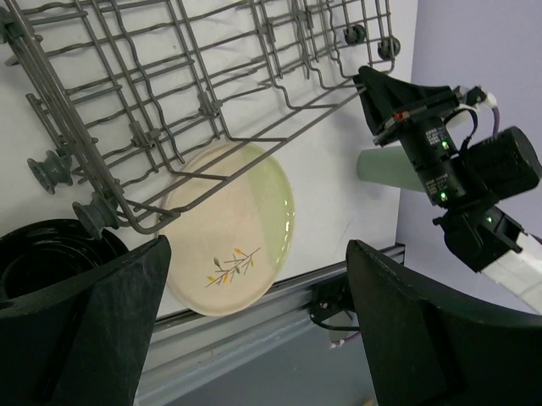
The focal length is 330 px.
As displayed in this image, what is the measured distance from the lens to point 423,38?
77.2 centimetres

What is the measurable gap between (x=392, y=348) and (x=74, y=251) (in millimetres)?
247

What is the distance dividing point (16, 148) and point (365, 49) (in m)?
0.56

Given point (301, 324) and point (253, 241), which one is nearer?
point (253, 241)

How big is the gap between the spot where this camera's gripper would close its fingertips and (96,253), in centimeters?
17.5

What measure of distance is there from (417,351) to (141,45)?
0.33 meters

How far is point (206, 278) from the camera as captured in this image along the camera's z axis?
386 millimetres

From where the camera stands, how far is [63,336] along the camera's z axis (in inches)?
2.96

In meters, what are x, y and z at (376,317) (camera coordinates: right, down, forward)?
(0.035, 0.037, 0.109)

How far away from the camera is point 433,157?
40.7 cm

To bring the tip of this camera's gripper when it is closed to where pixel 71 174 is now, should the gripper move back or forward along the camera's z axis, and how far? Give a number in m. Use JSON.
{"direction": "forward", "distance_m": 0.126}

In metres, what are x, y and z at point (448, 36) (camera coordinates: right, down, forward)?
(0.402, -0.380, 0.738)

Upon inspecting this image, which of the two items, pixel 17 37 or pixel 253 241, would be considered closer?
pixel 17 37

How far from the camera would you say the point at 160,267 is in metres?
0.14

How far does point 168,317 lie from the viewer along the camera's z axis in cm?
36.6

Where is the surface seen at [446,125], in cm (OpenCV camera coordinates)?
(24.7, -11.1, 45.9)

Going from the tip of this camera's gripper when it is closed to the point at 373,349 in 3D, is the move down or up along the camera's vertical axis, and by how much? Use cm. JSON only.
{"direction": "down", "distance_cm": 3.2}

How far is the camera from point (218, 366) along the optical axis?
0.42 meters

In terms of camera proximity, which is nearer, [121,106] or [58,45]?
[58,45]

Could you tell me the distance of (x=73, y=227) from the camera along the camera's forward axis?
0.26 metres

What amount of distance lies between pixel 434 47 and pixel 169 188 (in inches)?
28.61

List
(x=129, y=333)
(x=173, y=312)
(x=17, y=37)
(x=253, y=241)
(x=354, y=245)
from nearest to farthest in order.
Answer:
(x=129, y=333)
(x=354, y=245)
(x=17, y=37)
(x=173, y=312)
(x=253, y=241)

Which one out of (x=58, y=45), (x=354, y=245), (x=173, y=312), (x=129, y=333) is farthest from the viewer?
(x=173, y=312)

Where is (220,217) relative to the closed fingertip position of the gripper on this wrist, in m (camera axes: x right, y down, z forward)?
(-0.052, -0.003, 0.243)

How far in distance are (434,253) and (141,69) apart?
74.1 cm

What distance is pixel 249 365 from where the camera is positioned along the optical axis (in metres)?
0.47

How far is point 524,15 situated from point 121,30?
0.76 m
